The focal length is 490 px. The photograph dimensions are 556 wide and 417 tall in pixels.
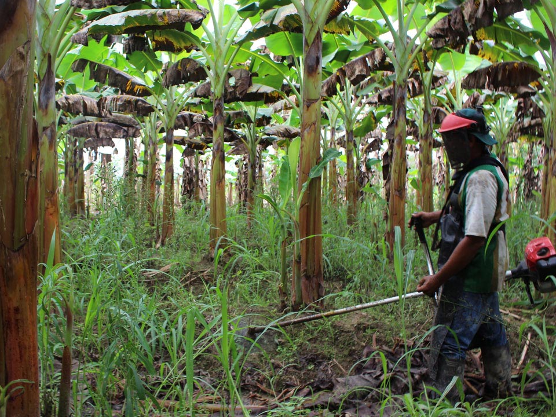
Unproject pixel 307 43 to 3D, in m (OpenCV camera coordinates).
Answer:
(0.25, -1.41, 4.22)

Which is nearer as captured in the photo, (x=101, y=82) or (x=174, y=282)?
(x=174, y=282)

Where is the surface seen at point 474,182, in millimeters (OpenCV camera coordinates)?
(1115, -150, 2869)

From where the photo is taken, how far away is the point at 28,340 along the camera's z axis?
182 centimetres

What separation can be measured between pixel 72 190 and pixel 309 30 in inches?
472

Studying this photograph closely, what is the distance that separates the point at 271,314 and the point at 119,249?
165 cm

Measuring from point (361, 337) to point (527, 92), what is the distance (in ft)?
19.1

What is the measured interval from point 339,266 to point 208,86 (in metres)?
4.26

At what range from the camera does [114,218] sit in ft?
11.8

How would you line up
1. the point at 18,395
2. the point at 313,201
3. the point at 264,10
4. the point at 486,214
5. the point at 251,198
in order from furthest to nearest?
the point at 251,198 → the point at 264,10 → the point at 313,201 → the point at 486,214 → the point at 18,395

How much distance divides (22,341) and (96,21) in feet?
15.0

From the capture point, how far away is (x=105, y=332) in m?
2.93

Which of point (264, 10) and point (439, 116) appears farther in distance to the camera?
point (439, 116)

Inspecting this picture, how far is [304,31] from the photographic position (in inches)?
167

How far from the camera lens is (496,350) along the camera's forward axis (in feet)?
9.88

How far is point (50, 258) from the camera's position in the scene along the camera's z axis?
8.38 ft

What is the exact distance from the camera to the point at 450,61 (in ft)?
29.8

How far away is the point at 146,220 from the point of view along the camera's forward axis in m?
4.56

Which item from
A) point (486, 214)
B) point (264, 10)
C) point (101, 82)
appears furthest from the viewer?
point (101, 82)

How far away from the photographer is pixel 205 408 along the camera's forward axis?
8.52 ft

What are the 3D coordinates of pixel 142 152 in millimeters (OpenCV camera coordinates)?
(-8586, -3566, 30535)

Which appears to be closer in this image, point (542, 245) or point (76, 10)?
point (542, 245)

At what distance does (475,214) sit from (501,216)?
0.27 m
